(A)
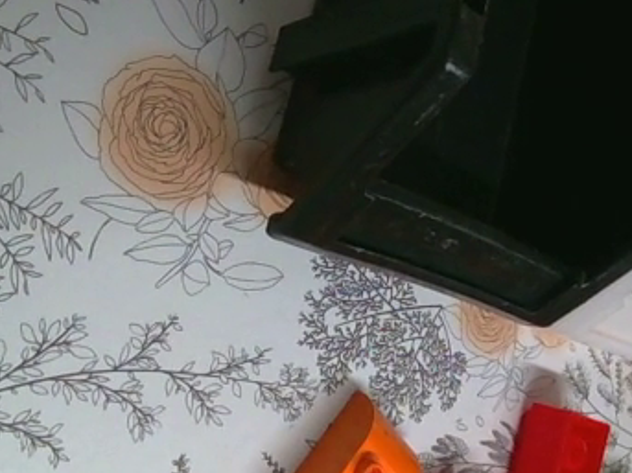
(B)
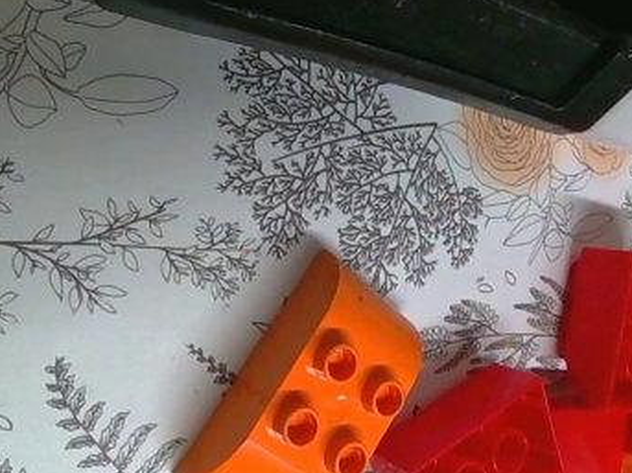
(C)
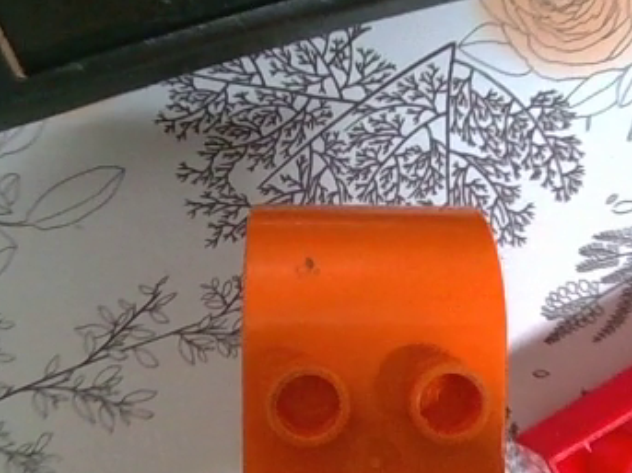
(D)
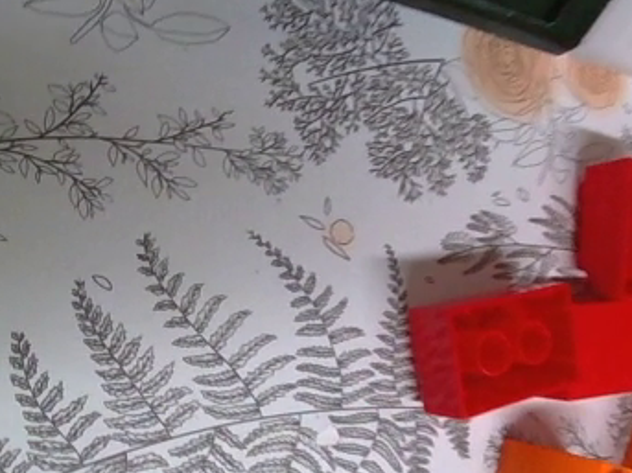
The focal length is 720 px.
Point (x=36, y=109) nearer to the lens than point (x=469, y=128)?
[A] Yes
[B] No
A
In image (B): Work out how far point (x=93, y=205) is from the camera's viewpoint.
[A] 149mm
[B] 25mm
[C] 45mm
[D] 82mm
A
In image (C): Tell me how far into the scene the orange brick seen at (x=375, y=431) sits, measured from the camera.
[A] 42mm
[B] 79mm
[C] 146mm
B
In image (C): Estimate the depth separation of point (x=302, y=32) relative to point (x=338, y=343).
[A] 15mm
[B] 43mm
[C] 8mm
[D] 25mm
B
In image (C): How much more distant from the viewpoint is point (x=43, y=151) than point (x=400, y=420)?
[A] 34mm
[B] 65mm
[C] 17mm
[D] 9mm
B
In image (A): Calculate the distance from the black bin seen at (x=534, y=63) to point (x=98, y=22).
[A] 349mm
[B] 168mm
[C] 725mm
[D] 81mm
B
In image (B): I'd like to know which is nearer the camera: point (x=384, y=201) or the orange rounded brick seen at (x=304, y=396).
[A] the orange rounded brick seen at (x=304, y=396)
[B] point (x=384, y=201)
A
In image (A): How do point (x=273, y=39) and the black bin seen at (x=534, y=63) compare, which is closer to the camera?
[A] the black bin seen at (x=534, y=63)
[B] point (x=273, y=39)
B
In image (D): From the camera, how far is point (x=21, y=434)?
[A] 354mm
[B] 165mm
B
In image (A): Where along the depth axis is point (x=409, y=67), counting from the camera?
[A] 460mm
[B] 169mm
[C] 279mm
B
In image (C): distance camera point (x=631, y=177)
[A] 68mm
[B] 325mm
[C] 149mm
C
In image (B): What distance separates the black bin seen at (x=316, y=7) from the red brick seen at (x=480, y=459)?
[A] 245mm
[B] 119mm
B
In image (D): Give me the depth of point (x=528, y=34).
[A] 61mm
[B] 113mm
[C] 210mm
C
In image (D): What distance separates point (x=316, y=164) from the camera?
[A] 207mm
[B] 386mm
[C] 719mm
A
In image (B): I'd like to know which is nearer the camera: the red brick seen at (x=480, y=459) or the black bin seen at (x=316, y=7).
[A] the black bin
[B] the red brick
A
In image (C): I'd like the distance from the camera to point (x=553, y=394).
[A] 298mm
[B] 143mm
B
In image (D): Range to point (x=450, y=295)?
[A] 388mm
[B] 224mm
B
